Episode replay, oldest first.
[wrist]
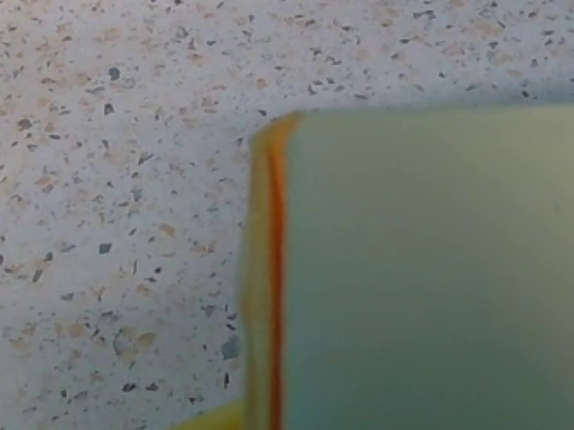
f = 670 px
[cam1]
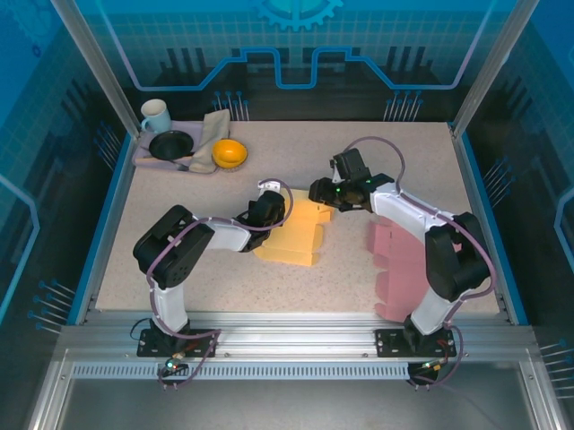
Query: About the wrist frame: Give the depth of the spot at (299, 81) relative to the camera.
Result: 0.173 m
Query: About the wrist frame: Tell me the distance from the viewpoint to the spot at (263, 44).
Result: 0.180 m
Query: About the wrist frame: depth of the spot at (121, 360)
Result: 0.142 m
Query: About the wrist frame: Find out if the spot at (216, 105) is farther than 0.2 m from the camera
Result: nope
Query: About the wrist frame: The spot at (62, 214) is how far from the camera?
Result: 0.161 m
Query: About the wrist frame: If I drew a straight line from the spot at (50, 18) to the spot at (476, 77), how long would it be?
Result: 0.122 m
